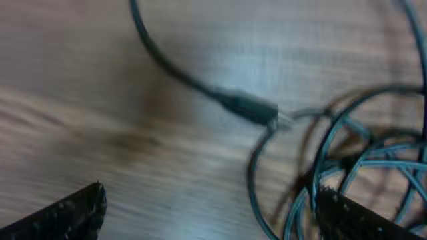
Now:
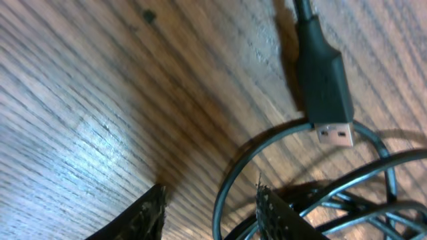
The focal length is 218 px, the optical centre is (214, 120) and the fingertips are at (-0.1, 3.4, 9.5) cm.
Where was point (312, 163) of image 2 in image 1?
[300, 152]
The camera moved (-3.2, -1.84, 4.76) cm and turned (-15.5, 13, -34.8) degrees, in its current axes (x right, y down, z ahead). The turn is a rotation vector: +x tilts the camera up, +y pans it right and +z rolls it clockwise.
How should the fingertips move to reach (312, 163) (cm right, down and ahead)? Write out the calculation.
Match in image 1: (300, 152)
Lens distortion: small
With the camera's turn undone = (300, 152) rotated by (15.5, -13, 34.8) degrees = (234, 122)
Disparity in x = 234 − 312 = -78 px
Pixels from centre = 234 − 214 = 20 px
Depth = (focal length × move right − pixels from centre × move ahead) / disparity = (218 × (-3.2) − 20 × 4.76) / (-78) = (-697.6 − 95.2) / (-78) = -792.8 / (-78) = 10.2 cm
Right of the camera = (x − centre x) × depth / focal length = (312 − 214) × 10.2 / 218 = 4.6 cm
Down from the camera = (y − centre y) × depth / focal length = (163 − 120) × 10.2 / 218 = 2.0 cm
Offset = (right, down, depth) − fingertips = (4.6, 2.0, 10.2) − (-0.1, 3.4, 9.5) = (4.7, -1.4, 0.7) cm
Between the fingers? maybe
